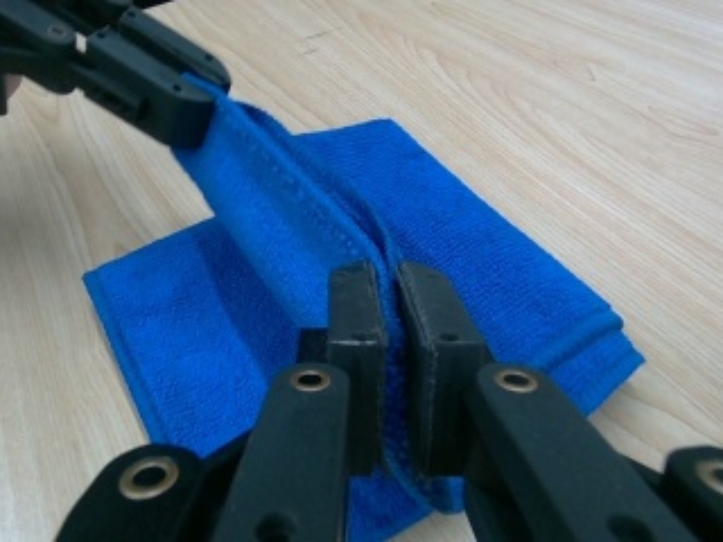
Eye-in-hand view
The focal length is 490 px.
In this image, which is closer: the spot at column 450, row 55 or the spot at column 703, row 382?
the spot at column 703, row 382
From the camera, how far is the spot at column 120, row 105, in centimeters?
Close to 15.1 centimetres.
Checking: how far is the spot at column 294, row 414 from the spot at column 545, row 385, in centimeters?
Straight line: 3.5 centimetres.
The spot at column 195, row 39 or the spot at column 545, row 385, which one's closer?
That's the spot at column 545, row 385.
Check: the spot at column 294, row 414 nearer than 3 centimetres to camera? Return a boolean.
False
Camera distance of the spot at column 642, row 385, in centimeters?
17.1 centimetres from the camera.
